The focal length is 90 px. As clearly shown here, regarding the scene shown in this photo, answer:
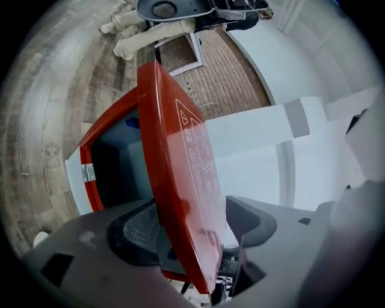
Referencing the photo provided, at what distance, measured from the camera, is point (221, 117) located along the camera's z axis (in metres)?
0.888

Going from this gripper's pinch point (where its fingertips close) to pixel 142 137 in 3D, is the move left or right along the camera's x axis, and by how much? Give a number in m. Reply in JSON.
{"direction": "left", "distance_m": 0.059}

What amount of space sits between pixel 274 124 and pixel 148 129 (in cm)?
116.5

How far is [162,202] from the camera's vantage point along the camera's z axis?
0.073 metres

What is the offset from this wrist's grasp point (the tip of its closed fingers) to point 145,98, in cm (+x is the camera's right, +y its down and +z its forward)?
(-5.9, -11.0, -3.0)

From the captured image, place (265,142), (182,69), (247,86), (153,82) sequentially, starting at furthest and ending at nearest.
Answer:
(182,69) → (247,86) → (265,142) → (153,82)

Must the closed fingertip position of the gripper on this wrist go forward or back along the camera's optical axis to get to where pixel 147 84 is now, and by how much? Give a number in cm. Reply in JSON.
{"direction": "back", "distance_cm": 3.8}

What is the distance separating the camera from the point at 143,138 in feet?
0.272

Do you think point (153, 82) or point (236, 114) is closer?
point (153, 82)

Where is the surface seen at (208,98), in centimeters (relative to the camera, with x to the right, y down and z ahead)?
(18.1, -71.6, 108.3)

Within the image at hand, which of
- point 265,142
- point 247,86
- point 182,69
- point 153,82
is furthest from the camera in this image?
point 182,69

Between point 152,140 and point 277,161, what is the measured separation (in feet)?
4.552

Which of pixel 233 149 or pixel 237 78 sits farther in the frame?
pixel 237 78

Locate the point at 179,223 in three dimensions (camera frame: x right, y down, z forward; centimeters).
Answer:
(-1.4, 6.5, 7.2)

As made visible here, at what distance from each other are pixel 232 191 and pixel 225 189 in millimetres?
81

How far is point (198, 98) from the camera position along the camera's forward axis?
1.109 meters

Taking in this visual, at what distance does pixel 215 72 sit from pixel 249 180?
1.560 m

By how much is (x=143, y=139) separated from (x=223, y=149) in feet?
2.925

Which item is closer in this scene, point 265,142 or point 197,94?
point 265,142

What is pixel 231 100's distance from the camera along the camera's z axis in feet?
3.365

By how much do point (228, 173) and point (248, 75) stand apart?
140.0cm

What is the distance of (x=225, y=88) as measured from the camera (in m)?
1.023

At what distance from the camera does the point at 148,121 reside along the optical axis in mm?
85

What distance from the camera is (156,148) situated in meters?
0.071

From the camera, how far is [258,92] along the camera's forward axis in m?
0.931

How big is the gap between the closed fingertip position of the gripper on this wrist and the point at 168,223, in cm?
5.1

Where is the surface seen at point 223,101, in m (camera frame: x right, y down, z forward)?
(0.370, -0.670, 1.047)
